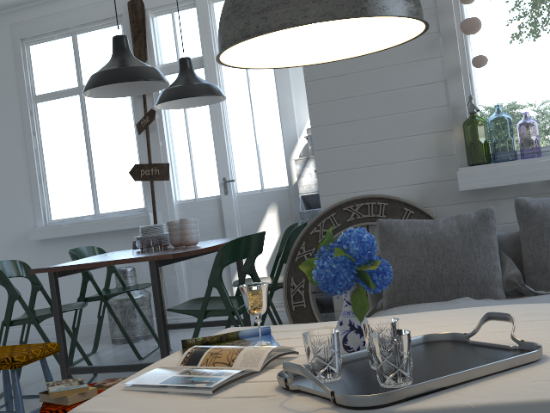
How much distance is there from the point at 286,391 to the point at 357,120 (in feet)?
10.4

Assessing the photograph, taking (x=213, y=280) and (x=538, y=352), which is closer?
(x=538, y=352)

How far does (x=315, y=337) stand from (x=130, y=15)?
258 inches

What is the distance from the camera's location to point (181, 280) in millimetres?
7796

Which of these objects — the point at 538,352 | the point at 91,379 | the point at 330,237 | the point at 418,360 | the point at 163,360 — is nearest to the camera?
the point at 538,352

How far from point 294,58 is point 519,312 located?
3.55 ft

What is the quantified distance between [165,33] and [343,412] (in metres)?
6.69

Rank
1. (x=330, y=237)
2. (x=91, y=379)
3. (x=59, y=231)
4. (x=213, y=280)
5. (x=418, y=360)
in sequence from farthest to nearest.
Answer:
1. (x=59, y=231)
2. (x=91, y=379)
3. (x=213, y=280)
4. (x=330, y=237)
5. (x=418, y=360)

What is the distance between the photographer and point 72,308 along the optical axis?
551 cm

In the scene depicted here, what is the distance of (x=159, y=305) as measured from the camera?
4.83 metres

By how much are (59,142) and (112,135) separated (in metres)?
0.66

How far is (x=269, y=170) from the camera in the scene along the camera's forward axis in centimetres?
753

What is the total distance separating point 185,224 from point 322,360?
3779mm

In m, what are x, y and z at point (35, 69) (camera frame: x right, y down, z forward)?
(-2.65, -1.52, 8.28)

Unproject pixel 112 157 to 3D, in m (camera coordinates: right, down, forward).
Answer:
(-1.74, -0.52, 8.05)

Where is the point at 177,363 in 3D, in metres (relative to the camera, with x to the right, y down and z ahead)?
(-0.30, 0.48, 2.31)

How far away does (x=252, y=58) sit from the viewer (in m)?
2.38

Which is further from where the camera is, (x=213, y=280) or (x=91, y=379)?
(x=91, y=379)

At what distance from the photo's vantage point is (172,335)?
24.4 feet

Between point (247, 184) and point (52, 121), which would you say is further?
point (52, 121)

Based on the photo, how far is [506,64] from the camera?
181 inches

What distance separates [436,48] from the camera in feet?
15.2

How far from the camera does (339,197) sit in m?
4.86
